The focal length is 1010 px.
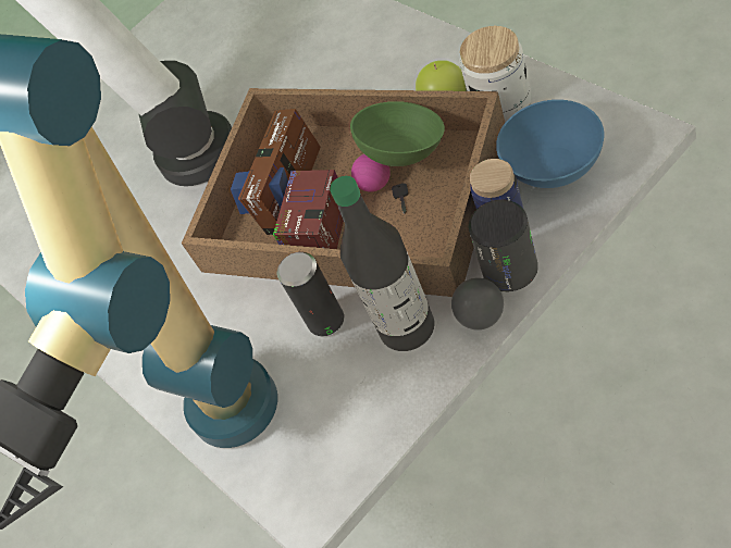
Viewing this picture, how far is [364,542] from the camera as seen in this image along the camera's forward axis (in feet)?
6.679

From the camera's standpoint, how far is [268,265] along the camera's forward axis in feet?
4.672

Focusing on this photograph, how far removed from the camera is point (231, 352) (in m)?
1.219

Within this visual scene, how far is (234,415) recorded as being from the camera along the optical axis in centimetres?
130.0

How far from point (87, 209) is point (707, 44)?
6.595 feet

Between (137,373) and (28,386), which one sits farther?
(137,373)

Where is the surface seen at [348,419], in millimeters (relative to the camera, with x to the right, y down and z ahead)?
(-22, 186, 1293)

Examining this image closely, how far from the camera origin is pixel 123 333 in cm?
94.3

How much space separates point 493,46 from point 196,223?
0.492 m

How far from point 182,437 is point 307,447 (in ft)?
0.592

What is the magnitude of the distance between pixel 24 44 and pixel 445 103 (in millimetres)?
730

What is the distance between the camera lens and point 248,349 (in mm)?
1255

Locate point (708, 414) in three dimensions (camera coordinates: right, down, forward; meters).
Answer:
(0.670, 0.275, 1.997)

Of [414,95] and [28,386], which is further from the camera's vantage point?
[414,95]

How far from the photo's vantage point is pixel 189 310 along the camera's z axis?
1.152 m

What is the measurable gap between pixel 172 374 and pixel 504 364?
110.3 cm

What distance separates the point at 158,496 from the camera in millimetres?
2221

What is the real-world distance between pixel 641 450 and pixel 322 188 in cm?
94.8

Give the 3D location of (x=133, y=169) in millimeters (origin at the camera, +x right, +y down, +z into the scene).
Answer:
(-385, -174, 1666)

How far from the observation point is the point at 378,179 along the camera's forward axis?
1.454 metres
